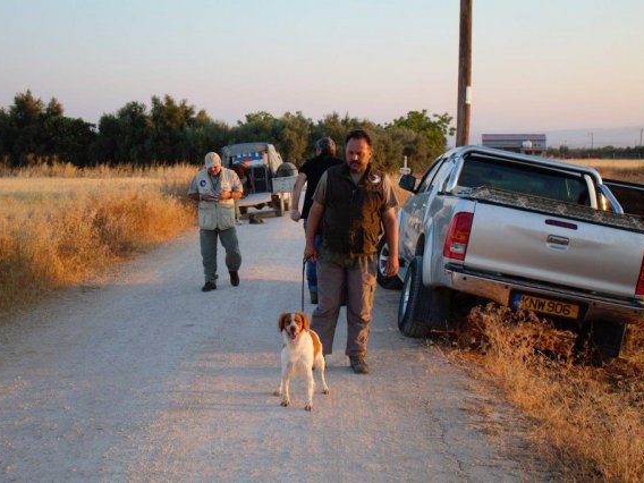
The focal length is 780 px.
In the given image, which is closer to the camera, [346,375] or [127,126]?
[346,375]

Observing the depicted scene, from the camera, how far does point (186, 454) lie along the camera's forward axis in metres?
4.89

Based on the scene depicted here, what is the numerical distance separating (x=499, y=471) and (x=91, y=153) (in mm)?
53062

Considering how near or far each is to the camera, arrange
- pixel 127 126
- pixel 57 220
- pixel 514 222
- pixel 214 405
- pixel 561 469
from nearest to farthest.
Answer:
pixel 561 469, pixel 214 405, pixel 514 222, pixel 57 220, pixel 127 126

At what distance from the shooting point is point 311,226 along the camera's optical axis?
261 inches

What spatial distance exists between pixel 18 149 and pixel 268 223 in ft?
124

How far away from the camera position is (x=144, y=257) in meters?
14.4

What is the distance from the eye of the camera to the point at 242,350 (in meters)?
7.50

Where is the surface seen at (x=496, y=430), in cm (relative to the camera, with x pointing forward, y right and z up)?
(541, 120, -130)

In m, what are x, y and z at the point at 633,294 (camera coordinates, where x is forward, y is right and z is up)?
(7.06, 2.80, -0.47)

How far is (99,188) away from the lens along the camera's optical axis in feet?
70.4

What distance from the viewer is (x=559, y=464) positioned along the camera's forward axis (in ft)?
15.8

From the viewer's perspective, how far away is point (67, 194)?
21.4 meters

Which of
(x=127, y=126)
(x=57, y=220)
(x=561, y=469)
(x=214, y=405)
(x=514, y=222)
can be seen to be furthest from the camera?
(x=127, y=126)

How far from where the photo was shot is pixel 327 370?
274 inches

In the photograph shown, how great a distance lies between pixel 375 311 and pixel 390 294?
130cm

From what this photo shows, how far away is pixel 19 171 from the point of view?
37.8 metres

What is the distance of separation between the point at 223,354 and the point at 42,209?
994 centimetres

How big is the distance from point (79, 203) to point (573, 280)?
12009 millimetres

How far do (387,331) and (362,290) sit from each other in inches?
78.0

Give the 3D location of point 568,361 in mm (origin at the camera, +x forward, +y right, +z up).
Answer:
(7999, 2514, -1220)

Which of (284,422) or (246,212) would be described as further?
(246,212)

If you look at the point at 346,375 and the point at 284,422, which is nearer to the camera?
the point at 284,422
